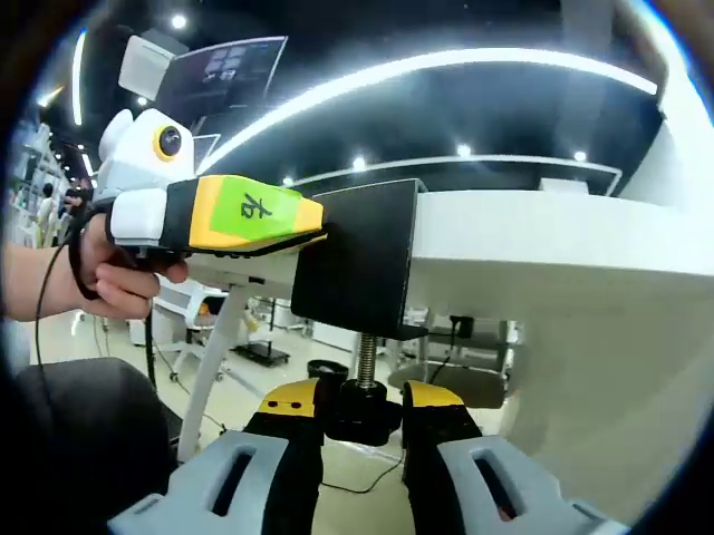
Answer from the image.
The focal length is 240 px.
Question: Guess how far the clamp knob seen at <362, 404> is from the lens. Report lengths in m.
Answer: 0.087

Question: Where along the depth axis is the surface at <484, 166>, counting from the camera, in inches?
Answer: 115.0

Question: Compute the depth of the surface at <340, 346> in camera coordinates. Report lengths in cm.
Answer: 301.4

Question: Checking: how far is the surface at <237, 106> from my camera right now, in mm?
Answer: 583

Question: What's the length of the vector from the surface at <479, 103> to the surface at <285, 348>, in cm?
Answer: 356.9

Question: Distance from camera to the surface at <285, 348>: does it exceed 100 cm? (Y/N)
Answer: Y

